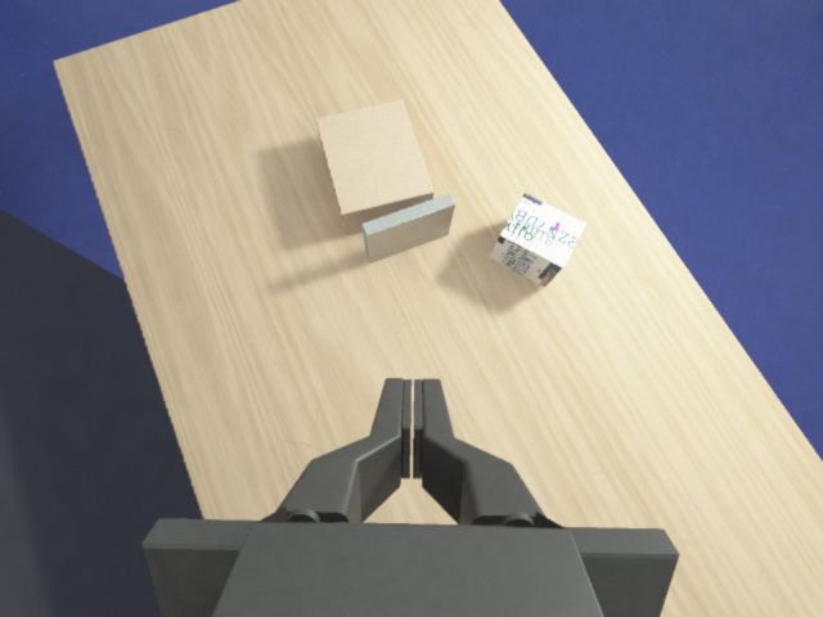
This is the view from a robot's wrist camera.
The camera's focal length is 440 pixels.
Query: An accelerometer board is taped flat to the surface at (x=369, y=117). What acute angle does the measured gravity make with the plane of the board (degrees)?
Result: 90
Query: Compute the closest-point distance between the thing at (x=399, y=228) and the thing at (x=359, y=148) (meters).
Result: 0.017
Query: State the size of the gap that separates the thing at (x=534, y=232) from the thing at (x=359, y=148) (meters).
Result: 0.078
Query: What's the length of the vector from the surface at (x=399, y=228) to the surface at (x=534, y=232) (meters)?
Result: 0.129
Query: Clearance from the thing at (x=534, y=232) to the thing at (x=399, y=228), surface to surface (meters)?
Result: 0.050
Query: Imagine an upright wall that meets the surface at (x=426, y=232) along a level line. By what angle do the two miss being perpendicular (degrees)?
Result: 90
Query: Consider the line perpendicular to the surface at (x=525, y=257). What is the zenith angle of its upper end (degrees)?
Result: 90
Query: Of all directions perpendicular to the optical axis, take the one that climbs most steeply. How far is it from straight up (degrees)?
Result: 73
